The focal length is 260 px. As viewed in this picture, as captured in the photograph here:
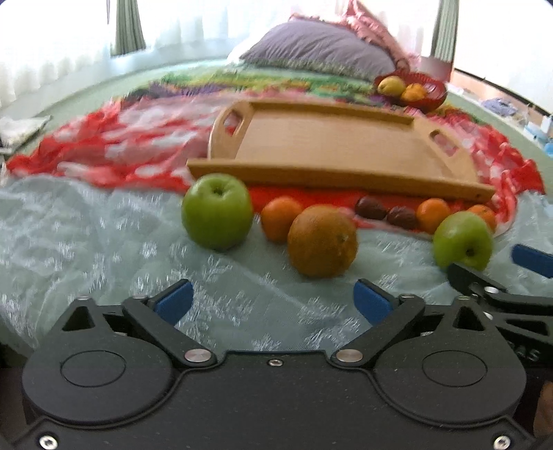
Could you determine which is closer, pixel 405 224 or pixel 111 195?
pixel 405 224

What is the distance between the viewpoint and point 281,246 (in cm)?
20.4

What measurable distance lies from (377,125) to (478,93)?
1382 mm

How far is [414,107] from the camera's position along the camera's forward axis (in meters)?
0.538

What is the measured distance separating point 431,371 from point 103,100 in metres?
1.050

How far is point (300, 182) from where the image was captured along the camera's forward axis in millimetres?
264

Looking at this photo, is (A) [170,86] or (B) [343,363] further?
(A) [170,86]

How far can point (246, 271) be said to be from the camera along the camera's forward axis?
0.589ft

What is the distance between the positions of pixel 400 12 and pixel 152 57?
5.840 feet

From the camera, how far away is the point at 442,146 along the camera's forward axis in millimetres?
356

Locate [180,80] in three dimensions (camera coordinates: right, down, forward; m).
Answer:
(-0.344, -0.499, 0.793)

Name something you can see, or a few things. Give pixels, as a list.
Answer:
- pale snowflake net cloth (104, 249)

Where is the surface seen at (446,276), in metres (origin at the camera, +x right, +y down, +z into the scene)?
(0.143, 0.048, 0.178)

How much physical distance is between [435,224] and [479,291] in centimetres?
10.5

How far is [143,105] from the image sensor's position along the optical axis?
1.662ft

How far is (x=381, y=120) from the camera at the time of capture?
1.453 ft

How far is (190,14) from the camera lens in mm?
1257

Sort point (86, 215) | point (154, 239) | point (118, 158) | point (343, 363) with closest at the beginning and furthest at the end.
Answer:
point (343, 363)
point (154, 239)
point (86, 215)
point (118, 158)
